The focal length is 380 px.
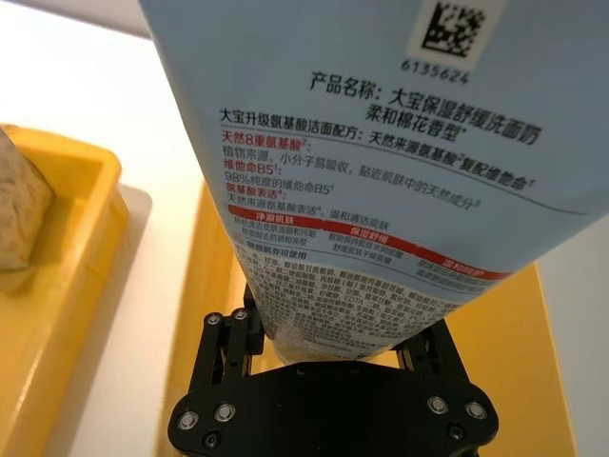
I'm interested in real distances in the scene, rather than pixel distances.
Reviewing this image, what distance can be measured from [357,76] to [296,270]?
0.053 meters

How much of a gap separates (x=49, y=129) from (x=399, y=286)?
14.00 inches

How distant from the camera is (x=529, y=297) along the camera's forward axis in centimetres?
22.8

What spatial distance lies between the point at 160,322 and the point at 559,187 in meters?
0.285

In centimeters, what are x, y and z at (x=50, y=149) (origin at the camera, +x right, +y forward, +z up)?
(-17.0, 24.6, 5.2)

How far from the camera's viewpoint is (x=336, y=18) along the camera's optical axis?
0.049m

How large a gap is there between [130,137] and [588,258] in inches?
19.09

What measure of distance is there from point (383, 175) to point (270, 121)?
0.85 inches

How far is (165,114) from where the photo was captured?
356 millimetres

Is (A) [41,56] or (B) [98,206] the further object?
(A) [41,56]

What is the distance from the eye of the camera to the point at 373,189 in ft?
0.227

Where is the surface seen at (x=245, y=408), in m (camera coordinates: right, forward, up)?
(-0.017, 0.107, -0.052)

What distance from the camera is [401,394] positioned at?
0.359 ft

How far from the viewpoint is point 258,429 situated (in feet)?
0.330

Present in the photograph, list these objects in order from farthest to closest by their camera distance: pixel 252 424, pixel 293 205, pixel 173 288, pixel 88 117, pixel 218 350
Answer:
pixel 88 117
pixel 173 288
pixel 218 350
pixel 252 424
pixel 293 205

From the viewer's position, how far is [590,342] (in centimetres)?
36.6

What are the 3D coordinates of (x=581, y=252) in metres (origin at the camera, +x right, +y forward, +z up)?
(0.300, 0.403, -0.027)

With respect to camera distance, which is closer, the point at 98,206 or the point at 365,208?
the point at 365,208

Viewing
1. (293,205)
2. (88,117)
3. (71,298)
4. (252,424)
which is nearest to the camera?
(293,205)

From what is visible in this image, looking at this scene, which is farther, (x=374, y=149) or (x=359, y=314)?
(x=359, y=314)

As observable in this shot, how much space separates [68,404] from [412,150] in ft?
0.970

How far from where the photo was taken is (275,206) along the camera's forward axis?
0.254 ft

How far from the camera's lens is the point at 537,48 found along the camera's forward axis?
48mm
